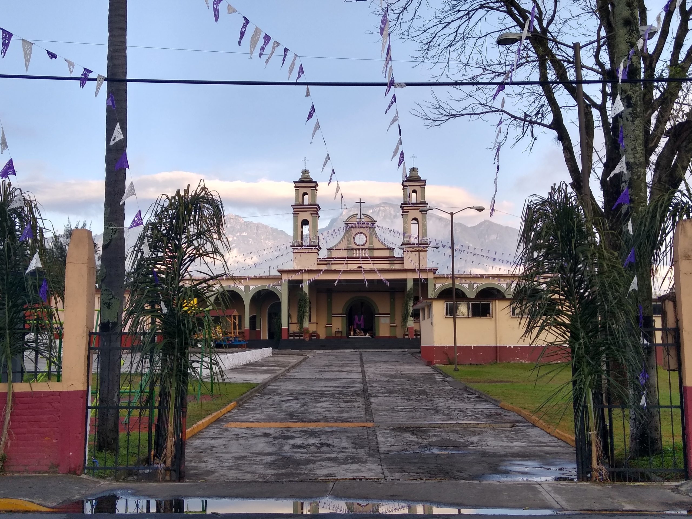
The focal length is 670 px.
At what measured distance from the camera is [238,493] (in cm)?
721

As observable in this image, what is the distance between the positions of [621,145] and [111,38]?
7354 mm

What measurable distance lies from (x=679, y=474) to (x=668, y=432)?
13.0 ft

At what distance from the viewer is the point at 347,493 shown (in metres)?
7.23

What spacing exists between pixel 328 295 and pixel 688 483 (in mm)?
47772

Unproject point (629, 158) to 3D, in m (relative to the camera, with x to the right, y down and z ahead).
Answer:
(3.80, -1.35, 8.98)

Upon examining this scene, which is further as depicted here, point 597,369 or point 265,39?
point 265,39

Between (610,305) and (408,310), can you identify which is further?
(408,310)

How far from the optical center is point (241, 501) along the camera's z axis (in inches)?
275

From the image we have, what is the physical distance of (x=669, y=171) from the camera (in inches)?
375

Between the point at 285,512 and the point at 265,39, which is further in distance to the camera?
the point at 265,39

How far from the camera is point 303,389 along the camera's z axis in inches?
800

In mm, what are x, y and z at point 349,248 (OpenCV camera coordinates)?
(247, -849, 53375)

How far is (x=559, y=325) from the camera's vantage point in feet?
26.6

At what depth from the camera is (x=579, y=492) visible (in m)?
7.17

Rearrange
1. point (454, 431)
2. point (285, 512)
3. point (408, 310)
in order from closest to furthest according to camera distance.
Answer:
1. point (285, 512)
2. point (454, 431)
3. point (408, 310)

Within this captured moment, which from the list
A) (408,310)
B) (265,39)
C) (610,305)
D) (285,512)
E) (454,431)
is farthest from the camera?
(408,310)

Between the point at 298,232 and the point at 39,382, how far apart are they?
43800mm

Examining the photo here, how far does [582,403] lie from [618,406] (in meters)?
0.42

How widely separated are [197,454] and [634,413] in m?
6.15

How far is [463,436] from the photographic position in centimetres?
1175

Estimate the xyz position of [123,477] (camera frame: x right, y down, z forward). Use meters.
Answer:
(-2.68, 2.63, 8.09)

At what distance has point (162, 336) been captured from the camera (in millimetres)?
8078
